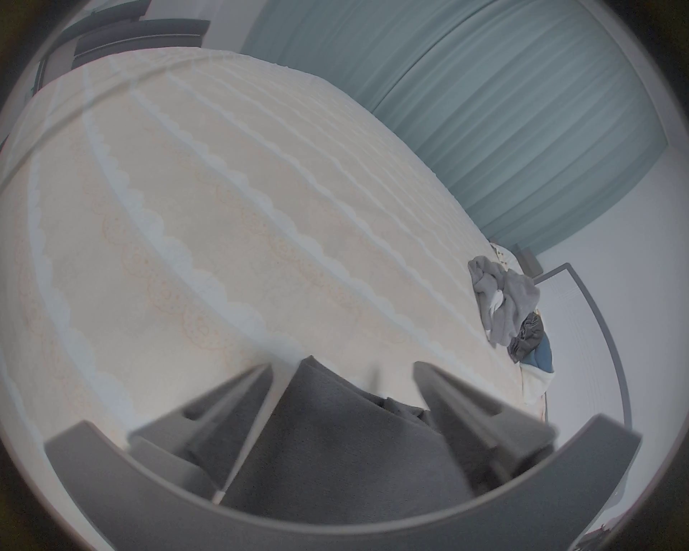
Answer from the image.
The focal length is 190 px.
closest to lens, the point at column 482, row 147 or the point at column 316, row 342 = point at column 316, row 342
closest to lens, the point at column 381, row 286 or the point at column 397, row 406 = point at column 397, row 406
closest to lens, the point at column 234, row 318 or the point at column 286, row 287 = point at column 234, row 318
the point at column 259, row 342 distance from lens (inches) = 3.7
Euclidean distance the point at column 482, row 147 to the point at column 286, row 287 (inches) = 58.9
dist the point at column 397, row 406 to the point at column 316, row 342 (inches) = 2.8
